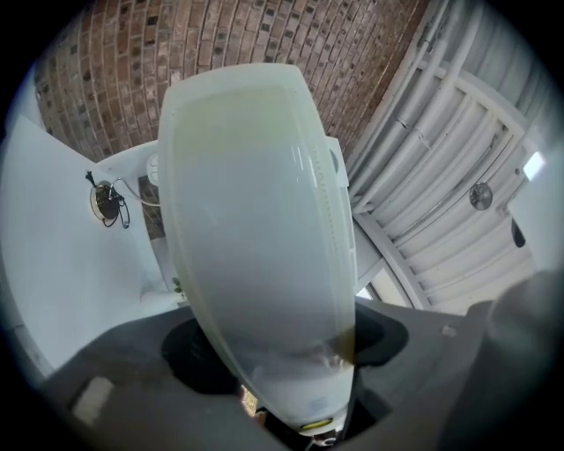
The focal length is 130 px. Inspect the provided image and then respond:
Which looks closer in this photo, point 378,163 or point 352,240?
point 352,240

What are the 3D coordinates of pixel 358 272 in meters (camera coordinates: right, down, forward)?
(0.718, 0.441, 1.163)

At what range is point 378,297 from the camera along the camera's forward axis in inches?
53.08

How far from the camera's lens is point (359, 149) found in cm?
109.2

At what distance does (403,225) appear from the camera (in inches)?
48.20

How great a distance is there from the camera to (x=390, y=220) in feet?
4.409

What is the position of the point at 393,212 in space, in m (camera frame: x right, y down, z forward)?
(1.267, -0.173, 1.289)

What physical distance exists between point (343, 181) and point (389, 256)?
1192mm

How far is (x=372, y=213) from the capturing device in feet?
5.018

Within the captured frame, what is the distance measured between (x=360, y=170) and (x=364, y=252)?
2.897ft

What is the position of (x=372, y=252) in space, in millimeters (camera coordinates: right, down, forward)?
(1022, 290, 1371)

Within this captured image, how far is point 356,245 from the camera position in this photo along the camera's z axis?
1.365 meters

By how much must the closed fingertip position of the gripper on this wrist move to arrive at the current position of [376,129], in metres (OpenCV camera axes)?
(0.806, -0.926, 0.761)

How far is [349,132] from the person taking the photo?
0.945 m

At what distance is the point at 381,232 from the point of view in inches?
55.42

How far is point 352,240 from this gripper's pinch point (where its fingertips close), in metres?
0.776

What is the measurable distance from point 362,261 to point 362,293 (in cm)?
47.6

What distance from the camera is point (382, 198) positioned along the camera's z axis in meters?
1.362

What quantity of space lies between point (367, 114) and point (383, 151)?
35.7 centimetres

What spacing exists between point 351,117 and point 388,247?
1.381 meters

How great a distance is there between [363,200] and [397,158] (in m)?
0.503
